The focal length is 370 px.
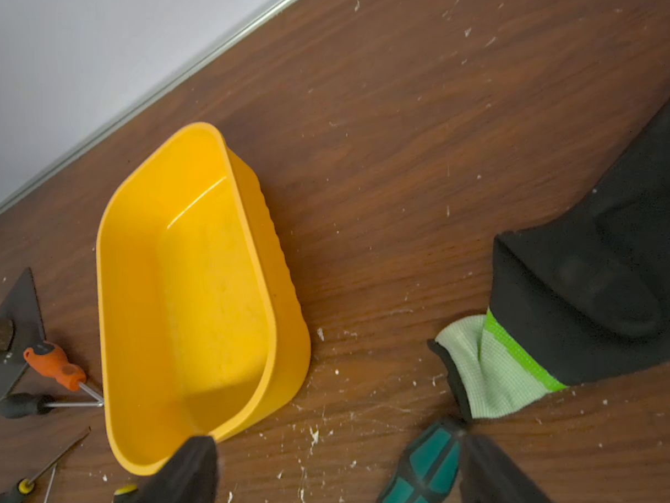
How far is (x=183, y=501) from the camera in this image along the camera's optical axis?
0.074 metres

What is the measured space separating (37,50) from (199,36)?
0.198 m

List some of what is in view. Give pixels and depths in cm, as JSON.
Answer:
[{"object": "glove", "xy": [662, 234], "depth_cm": 19.3}]

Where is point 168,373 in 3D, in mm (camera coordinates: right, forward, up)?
(-153, 335, -104)

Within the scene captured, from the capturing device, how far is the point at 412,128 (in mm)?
301

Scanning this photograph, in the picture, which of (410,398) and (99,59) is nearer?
(410,398)

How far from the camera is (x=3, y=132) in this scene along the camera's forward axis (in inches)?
20.96

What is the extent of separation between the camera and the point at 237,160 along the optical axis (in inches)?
12.33

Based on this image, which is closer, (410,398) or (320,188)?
(410,398)

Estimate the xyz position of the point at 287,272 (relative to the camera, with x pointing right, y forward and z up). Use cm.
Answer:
(-3.9, 30.4, -1.6)

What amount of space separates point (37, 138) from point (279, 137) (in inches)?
17.52

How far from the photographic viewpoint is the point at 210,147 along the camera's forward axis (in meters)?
0.335

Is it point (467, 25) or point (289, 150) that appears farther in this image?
point (289, 150)

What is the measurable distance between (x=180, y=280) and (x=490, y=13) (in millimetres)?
351

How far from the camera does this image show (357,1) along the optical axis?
372 millimetres

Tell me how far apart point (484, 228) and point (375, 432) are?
0.148 metres

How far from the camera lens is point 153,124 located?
0.500 metres

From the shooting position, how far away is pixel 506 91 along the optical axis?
273 millimetres
